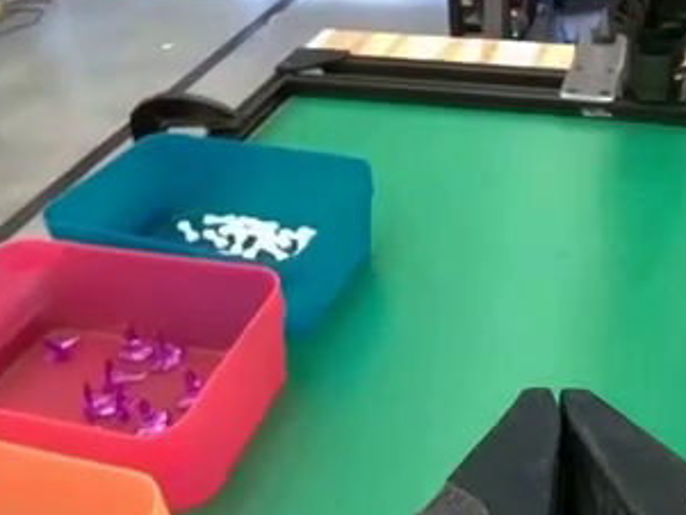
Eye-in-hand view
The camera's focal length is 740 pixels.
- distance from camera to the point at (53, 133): 111.1 inches
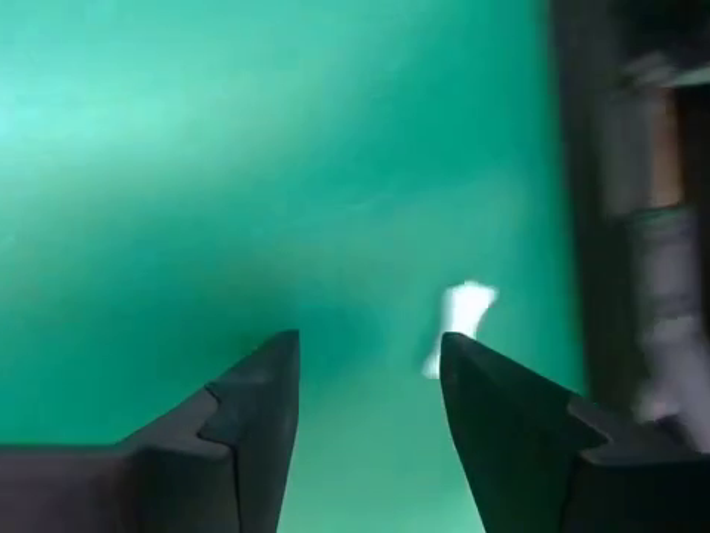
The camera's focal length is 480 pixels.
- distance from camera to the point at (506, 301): 5.3 inches
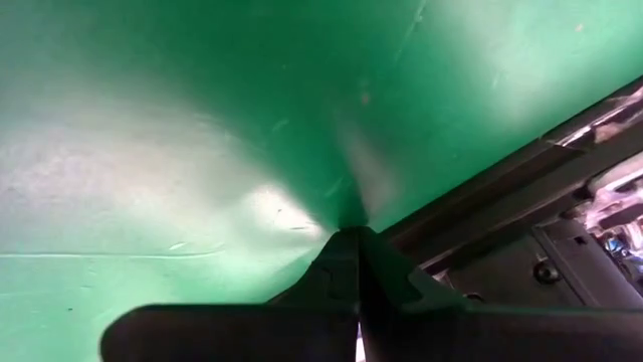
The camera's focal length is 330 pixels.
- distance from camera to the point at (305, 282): 2.6 inches
